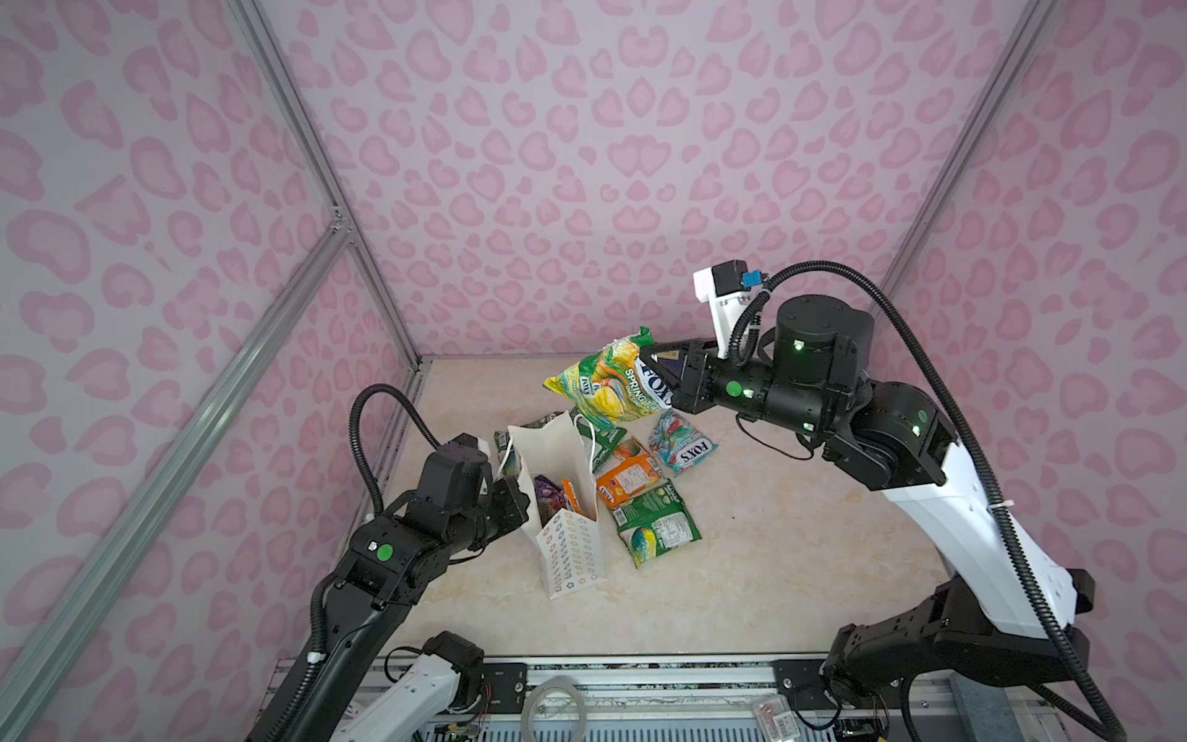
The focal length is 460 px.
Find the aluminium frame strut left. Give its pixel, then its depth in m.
(334, 232), 0.902 m
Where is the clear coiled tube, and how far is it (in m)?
(567, 684), 0.708 m
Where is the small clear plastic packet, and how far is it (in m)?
(774, 718), 0.701 m
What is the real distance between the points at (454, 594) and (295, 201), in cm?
75.8
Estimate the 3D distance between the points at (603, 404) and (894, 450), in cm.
31.5
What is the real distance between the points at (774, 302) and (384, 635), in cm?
105.1
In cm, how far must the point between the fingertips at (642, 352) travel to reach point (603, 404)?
8.8
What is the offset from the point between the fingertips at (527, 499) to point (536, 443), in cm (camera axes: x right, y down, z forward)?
0.2, -7.6, 7.7
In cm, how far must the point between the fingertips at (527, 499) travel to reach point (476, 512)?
15.0
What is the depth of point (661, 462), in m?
1.011
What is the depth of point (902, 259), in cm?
103.8
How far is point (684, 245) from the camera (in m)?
1.037
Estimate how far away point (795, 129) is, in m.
0.856
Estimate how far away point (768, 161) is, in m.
0.899
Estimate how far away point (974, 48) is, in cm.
75.9
